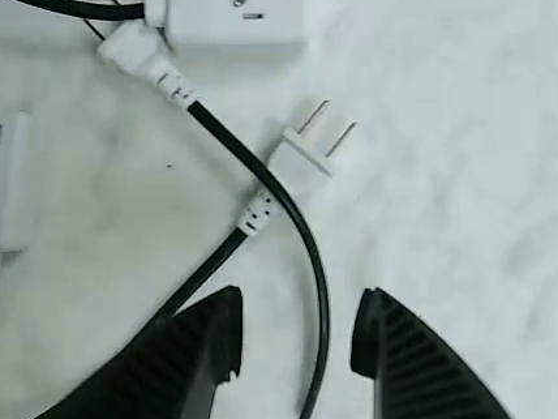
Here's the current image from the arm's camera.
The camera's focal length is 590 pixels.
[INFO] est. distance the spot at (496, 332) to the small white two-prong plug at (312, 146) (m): 0.089
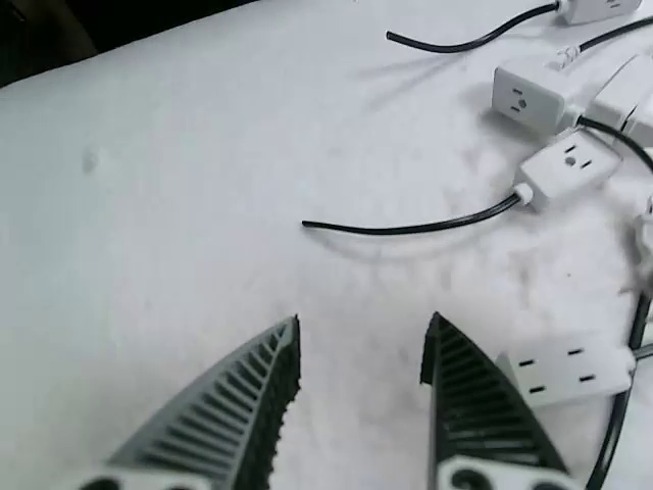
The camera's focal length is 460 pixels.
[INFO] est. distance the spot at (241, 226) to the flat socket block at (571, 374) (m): 0.170
